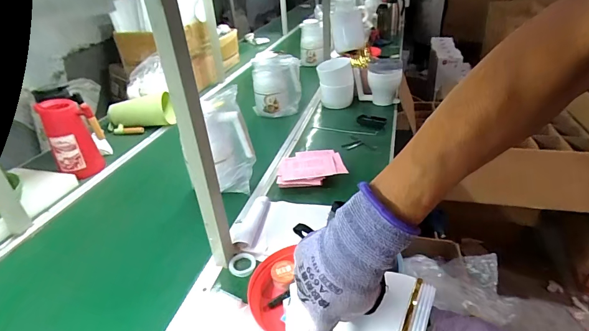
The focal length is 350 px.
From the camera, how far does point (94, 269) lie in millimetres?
985

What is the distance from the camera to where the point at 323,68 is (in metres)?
1.428

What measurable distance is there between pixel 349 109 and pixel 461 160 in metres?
1.244

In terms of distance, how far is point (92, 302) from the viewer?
0.920 meters

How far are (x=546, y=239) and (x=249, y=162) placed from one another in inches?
55.62

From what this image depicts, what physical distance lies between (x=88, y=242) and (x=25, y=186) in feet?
0.774

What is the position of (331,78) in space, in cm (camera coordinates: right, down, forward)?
(15.2, -35.6, 144.1)

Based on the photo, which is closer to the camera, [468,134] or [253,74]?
[468,134]

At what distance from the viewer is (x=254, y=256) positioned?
2.545 feet

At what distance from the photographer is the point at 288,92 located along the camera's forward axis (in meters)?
1.484

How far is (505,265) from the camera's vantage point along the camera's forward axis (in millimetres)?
1606

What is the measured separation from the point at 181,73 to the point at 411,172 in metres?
0.417

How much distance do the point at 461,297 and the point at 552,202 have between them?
0.710 m

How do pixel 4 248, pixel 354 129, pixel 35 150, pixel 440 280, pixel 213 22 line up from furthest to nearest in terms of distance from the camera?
pixel 35 150 → pixel 213 22 → pixel 354 129 → pixel 440 280 → pixel 4 248

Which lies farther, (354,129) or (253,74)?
(253,74)

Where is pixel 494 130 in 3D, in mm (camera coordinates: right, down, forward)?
(147, -26, 259)

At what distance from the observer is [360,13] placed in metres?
2.225

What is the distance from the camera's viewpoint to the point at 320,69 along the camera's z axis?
1.447 m

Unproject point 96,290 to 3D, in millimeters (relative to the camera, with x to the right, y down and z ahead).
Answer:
(-532, 335, 943)

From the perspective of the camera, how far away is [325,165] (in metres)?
1.017

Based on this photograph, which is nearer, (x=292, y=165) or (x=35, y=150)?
(x=292, y=165)

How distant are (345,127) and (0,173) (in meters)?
1.041

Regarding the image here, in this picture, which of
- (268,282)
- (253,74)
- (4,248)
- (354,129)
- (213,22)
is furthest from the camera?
(213,22)
